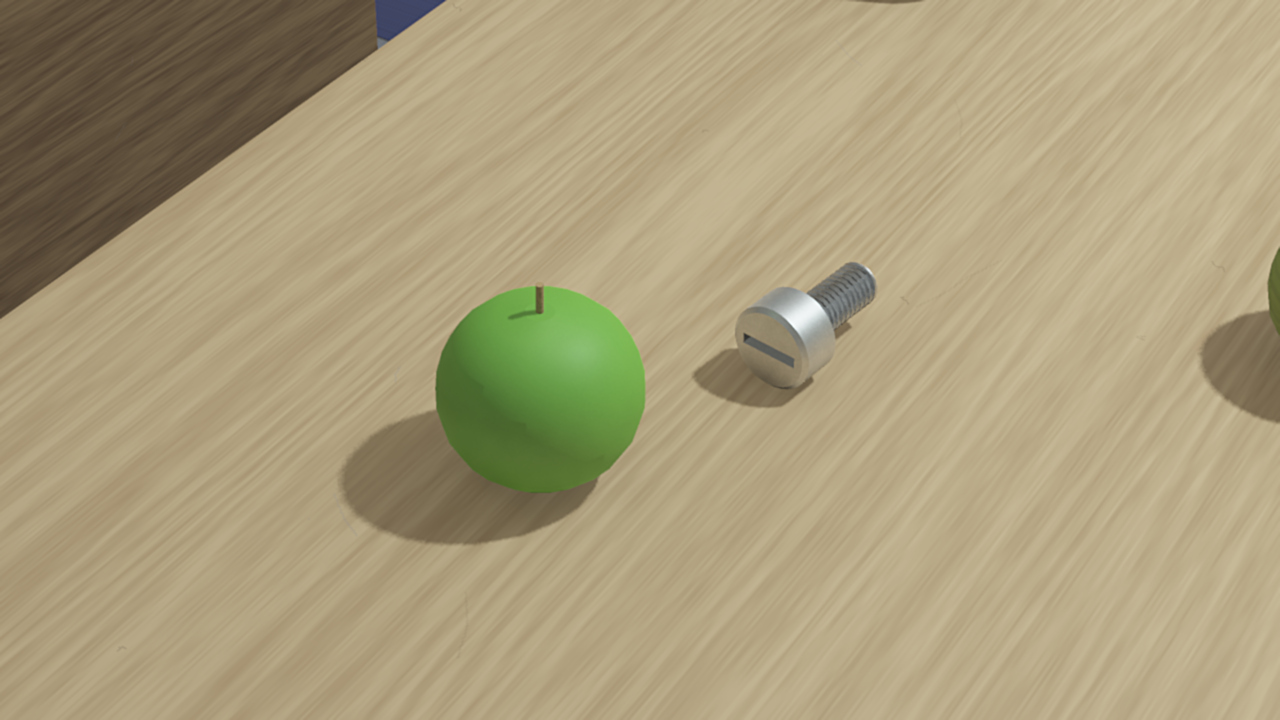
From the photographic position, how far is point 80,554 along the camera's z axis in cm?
72.2

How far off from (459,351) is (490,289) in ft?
0.363

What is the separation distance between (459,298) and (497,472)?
11.8 centimetres

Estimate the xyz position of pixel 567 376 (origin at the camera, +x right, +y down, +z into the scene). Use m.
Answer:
(-0.021, 0.005, 0.710)

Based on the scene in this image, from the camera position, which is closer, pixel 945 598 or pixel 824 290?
pixel 945 598

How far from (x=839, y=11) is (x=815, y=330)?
0.820 ft

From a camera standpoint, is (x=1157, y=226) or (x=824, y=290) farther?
(x=1157, y=226)

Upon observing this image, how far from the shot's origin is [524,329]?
717 mm

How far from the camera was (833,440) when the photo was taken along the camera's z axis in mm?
770

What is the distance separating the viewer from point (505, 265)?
0.842 m

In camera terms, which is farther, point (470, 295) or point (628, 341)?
point (470, 295)

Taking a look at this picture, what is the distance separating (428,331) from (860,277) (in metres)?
0.146

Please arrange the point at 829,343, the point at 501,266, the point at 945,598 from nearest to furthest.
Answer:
1. the point at 945,598
2. the point at 829,343
3. the point at 501,266

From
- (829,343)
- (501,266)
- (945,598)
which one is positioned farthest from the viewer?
(501,266)

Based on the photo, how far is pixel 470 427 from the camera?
0.718 metres

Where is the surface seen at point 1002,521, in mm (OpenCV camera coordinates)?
(112, 50, 741)

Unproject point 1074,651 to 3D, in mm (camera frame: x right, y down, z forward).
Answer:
(126, 84, 697)

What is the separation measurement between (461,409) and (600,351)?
0.148 ft

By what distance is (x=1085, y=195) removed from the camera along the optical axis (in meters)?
0.883

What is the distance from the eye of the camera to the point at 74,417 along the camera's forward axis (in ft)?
2.535

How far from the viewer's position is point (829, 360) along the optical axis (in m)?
0.787

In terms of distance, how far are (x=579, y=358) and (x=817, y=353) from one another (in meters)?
0.098

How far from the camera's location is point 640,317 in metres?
0.820
